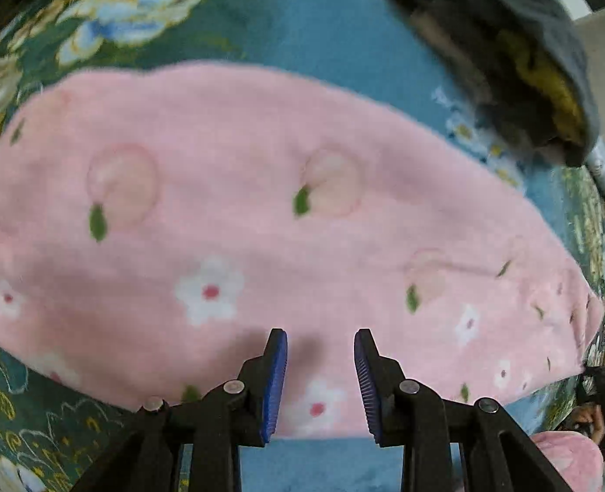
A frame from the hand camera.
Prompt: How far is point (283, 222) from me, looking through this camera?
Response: 14.3 centimetres

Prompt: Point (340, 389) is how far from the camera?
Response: 14.2 centimetres

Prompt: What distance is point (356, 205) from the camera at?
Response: 15.7 centimetres

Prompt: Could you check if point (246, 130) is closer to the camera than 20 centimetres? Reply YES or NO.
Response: YES

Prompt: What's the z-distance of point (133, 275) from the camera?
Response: 11.7 centimetres

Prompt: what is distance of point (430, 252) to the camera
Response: 17.5 centimetres

